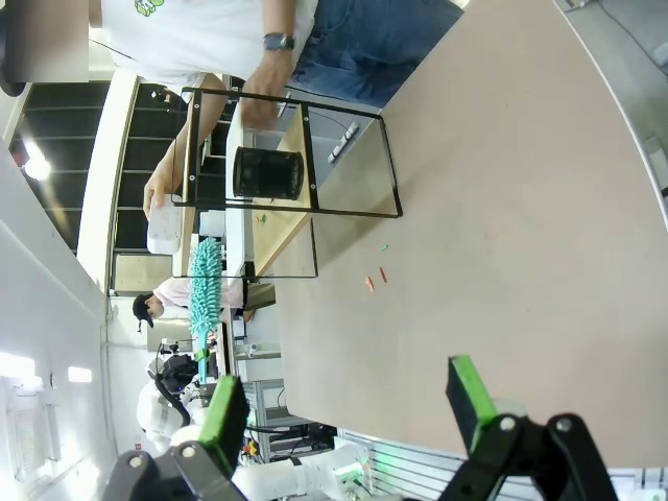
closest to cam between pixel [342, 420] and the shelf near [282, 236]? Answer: The shelf near [282, 236], I think.
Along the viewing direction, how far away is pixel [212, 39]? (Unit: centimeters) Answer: Looks like 63.9 cm.
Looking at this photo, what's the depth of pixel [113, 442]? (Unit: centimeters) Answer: 487.1 cm from the camera.
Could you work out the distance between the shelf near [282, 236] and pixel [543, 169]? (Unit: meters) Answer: Best guess: 0.461 m.
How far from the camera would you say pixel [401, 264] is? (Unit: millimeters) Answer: Depth: 614 mm.
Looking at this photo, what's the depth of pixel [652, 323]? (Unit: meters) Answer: The depth is 0.238 m.
